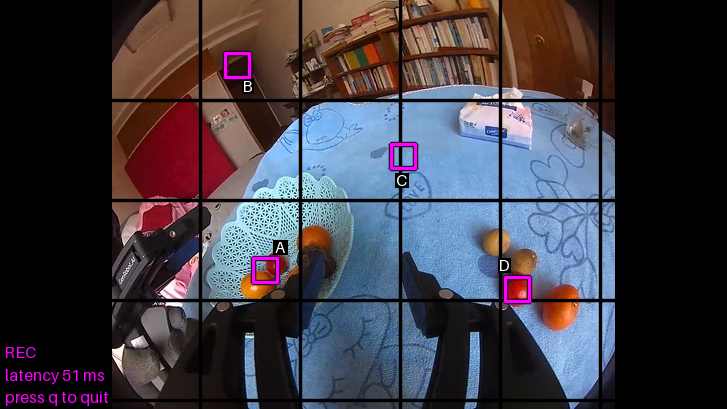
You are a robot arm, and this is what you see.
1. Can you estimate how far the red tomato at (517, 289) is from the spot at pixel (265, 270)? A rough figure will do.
Just about 30 cm.
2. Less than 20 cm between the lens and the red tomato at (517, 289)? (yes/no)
Yes
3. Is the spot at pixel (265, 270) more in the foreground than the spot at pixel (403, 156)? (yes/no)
Yes
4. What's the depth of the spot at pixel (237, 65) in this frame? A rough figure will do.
About 319 cm from the camera.
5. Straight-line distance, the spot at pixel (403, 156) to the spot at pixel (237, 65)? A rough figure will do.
The distance is about 564 cm.
